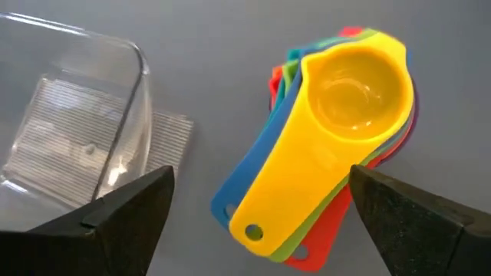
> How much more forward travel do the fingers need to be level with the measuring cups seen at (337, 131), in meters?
0.031 m.
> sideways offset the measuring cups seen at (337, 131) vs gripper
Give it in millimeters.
Right by 39 mm.
